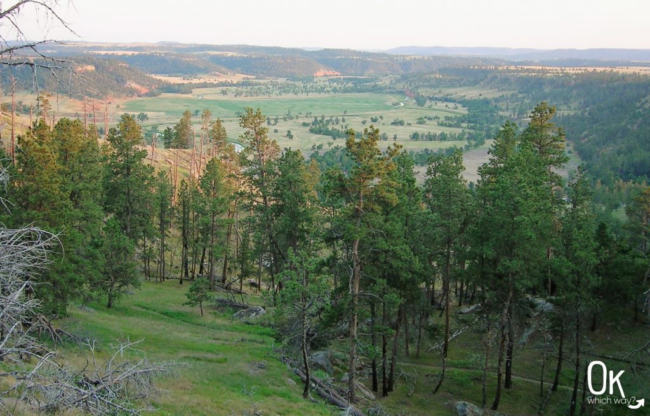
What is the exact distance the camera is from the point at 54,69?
27.8 feet

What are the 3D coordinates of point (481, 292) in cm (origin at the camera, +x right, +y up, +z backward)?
(883, -476, -2867)

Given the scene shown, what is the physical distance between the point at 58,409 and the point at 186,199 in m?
37.7

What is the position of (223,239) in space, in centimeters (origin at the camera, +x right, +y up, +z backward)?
(-915, -287, -4591)

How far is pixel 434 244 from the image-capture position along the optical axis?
100 feet

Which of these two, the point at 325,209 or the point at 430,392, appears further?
the point at 325,209

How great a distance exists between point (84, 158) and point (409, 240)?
22585 millimetres

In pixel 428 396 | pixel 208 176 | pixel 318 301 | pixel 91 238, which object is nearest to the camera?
pixel 318 301

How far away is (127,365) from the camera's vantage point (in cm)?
1067

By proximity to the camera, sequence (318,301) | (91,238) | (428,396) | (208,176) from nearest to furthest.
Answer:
(318,301) → (428,396) → (91,238) → (208,176)

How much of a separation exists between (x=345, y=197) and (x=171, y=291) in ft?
87.2

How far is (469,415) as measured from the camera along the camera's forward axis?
2552 cm

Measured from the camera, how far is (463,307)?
44.6 m

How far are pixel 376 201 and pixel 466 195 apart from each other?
11.1m

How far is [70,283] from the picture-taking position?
86.1ft

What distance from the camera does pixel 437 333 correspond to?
30.1 metres

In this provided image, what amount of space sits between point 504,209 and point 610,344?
57.4 ft

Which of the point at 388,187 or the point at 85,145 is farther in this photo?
the point at 85,145

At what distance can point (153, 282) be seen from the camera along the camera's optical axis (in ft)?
158

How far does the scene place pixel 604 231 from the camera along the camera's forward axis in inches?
1271

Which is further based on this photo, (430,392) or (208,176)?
(208,176)

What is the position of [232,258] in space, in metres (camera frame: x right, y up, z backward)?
(-8.44, -4.58, -46.44)

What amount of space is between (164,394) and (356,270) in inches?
394
